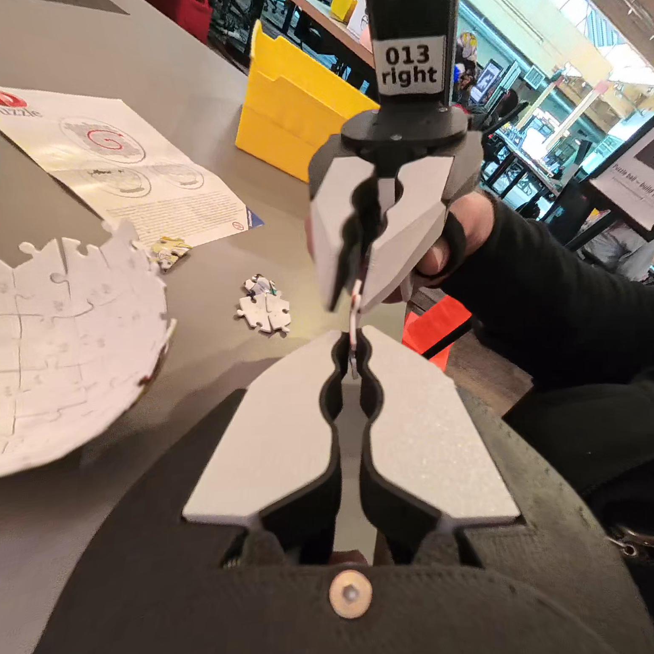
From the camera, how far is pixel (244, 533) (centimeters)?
5.9 centimeters
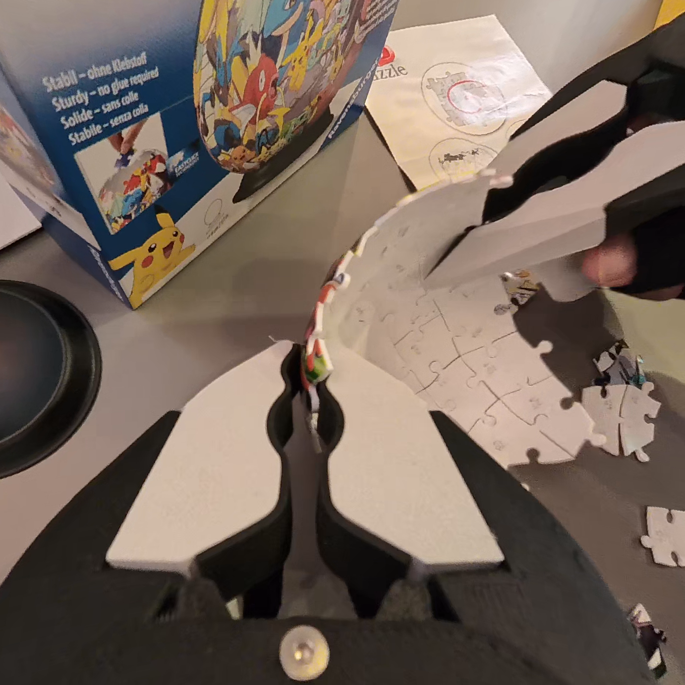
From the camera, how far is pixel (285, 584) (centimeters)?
16.0 centimeters
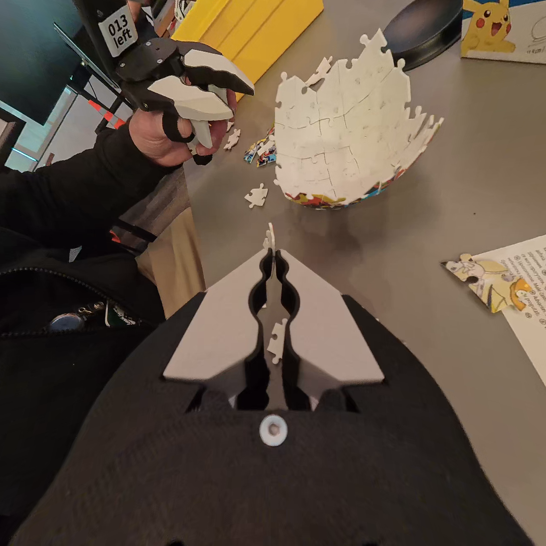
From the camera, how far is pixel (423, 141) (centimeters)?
14.1 centimeters
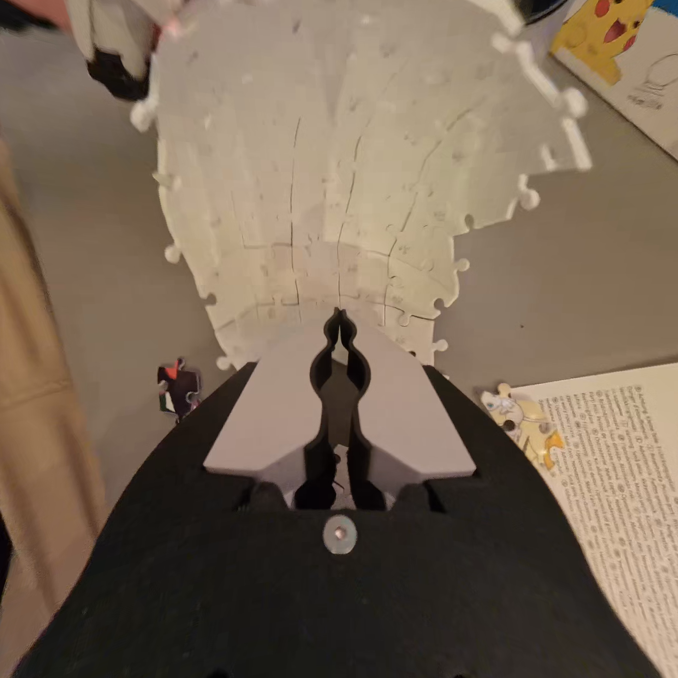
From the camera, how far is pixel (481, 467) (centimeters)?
6.5 centimeters
